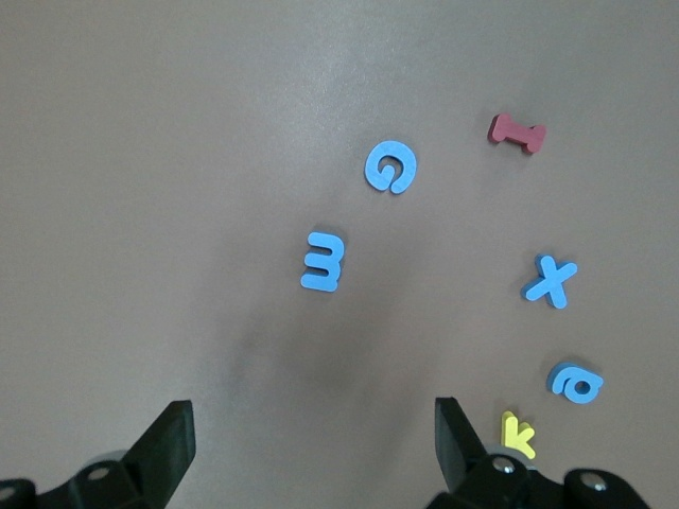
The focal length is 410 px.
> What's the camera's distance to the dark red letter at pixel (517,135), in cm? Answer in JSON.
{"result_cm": 25.0}
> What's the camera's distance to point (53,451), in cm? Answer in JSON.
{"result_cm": 28.6}
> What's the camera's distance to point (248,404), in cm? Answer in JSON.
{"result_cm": 28.4}
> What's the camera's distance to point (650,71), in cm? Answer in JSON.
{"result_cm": 25.3}
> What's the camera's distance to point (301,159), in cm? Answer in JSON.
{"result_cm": 25.7}
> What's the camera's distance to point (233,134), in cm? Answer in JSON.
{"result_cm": 25.3}
